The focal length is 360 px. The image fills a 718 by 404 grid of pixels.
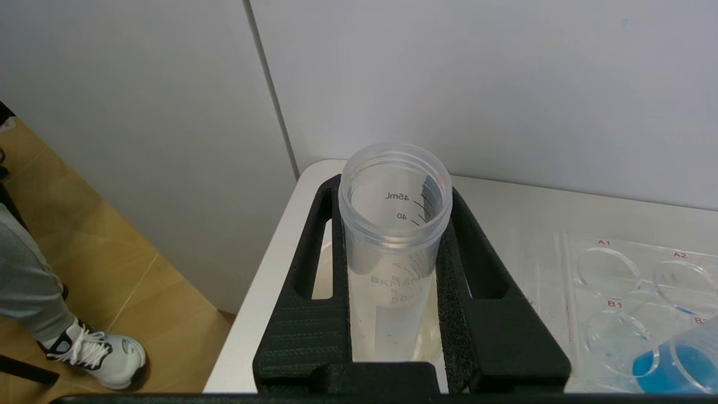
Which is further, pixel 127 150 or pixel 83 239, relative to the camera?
pixel 83 239

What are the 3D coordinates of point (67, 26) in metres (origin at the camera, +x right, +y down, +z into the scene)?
(-0.273, -0.164, 0.339)

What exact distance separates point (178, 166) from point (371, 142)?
29.8cm

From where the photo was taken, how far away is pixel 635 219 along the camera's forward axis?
29.0cm

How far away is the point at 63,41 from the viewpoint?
35.9 centimetres

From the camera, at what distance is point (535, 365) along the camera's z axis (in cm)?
6.4

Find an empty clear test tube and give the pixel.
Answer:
(392, 247)

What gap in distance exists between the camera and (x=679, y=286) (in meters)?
0.252

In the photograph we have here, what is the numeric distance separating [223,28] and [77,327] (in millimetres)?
1038

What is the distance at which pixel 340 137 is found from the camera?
34.7 centimetres

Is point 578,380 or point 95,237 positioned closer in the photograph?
point 578,380

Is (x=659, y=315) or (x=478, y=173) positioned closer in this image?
(x=659, y=315)

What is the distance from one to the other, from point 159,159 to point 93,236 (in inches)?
42.50

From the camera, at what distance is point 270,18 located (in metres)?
0.266

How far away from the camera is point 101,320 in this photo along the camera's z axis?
3.643ft

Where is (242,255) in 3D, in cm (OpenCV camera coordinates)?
(-21.5, 10.6, 68.5)

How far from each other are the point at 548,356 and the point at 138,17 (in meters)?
0.372

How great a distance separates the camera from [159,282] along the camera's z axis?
116.7 cm
